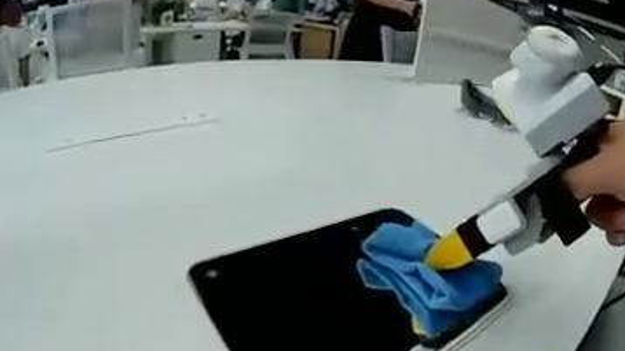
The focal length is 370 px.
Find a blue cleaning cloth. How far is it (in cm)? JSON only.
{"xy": [440, 299], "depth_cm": 26.6}
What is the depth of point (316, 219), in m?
0.376
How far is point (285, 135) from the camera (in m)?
0.575
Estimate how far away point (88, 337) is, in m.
0.217
